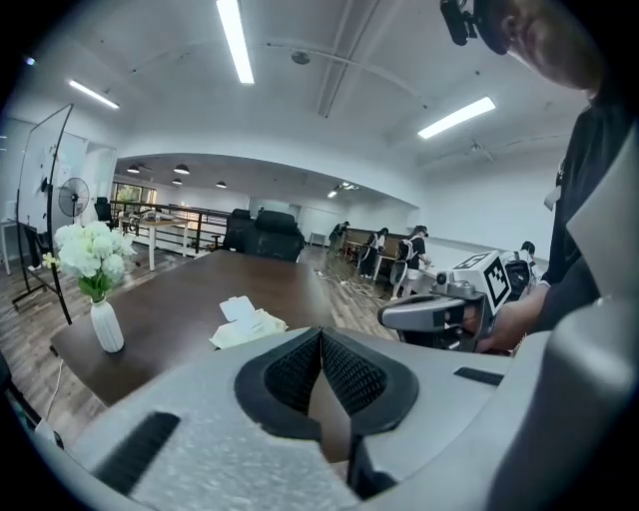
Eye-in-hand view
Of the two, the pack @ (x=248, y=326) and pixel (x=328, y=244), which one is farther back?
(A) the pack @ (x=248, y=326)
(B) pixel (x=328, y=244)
(B)
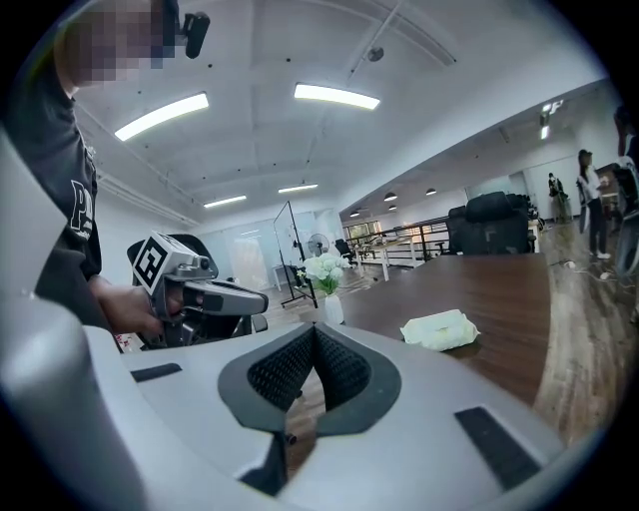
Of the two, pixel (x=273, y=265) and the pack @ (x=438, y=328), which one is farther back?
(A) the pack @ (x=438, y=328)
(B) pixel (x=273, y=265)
(B)
